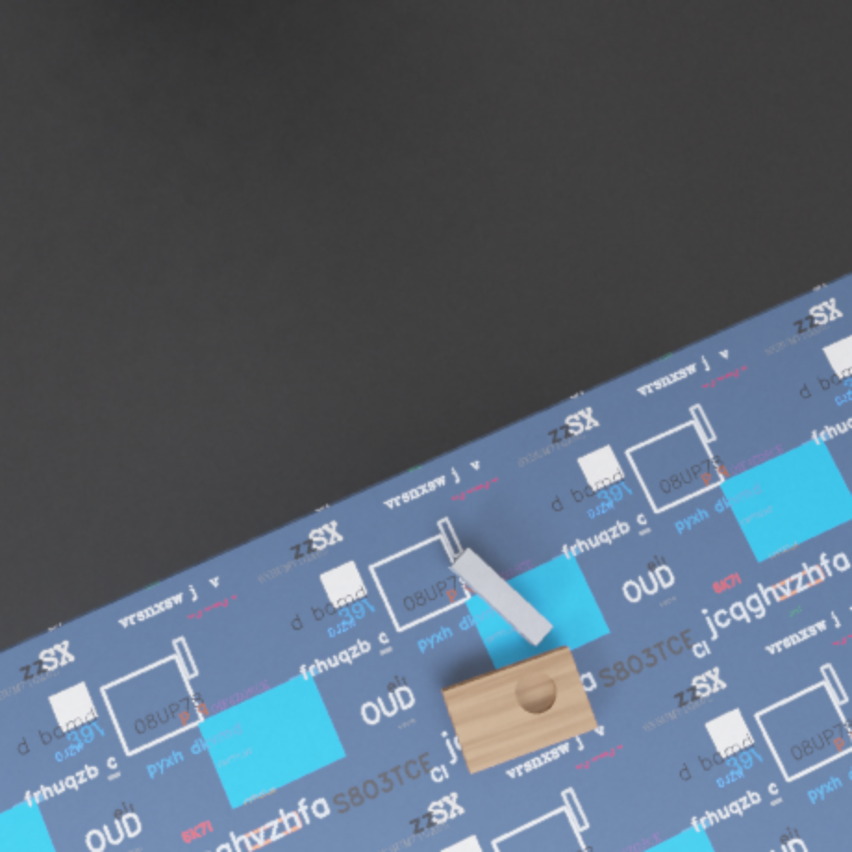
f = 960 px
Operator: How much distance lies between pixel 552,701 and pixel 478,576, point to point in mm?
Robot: 85
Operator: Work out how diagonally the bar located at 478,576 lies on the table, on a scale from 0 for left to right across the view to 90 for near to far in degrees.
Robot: 43
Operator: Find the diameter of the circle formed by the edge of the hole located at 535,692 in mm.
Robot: 24
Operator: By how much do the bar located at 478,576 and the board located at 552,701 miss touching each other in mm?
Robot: 8
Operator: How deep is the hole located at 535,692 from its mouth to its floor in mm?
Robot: 5
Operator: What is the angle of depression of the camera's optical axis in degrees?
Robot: 79
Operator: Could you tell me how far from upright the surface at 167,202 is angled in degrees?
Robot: 90
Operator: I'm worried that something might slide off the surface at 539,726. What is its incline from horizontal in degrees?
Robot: 0
